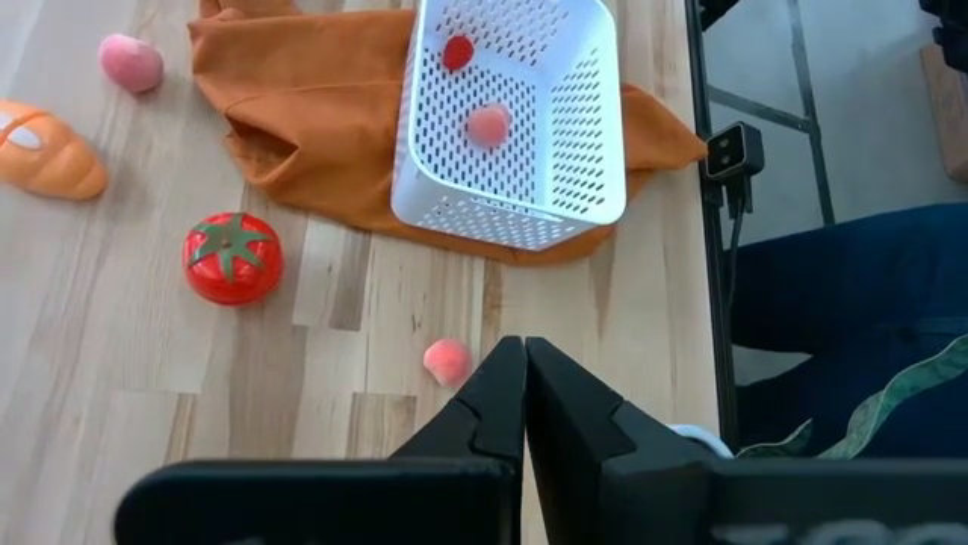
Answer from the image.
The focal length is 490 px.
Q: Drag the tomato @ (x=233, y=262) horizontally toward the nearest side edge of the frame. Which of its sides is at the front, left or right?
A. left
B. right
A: A
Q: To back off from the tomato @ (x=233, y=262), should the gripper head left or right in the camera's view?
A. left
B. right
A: B
